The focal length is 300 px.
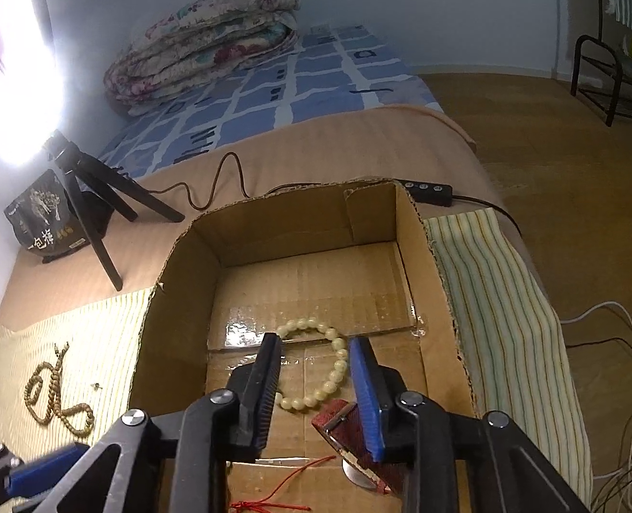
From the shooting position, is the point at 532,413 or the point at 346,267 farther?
the point at 346,267

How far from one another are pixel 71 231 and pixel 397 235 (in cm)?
47.8

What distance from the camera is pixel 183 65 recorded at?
787 millimetres

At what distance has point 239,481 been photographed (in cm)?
14.4

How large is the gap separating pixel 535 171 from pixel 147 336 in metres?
1.003

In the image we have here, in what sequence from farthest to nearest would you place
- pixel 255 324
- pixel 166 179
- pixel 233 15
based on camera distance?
1. pixel 233 15
2. pixel 166 179
3. pixel 255 324

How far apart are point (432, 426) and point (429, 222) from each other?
20.4cm

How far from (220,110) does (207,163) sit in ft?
0.960

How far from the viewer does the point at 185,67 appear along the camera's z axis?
79.2 centimetres

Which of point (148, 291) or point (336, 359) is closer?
point (336, 359)

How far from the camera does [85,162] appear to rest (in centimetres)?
24.7

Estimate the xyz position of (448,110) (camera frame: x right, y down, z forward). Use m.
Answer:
(0.521, -0.574, 0.975)

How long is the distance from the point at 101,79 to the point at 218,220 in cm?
112.1

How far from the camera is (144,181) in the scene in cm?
45.3

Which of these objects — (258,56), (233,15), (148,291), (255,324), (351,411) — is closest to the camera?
(351,411)

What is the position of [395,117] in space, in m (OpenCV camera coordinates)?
(0.111, -0.193, 0.369)

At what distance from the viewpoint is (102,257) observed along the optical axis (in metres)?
0.289

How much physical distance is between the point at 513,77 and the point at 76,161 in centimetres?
180.2

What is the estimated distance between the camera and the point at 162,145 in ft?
1.888

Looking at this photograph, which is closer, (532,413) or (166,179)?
(532,413)

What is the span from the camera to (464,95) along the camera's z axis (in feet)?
3.402

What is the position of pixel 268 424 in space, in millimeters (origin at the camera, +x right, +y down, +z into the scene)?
(-13, 48, 73)

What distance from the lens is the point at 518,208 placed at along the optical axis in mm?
634
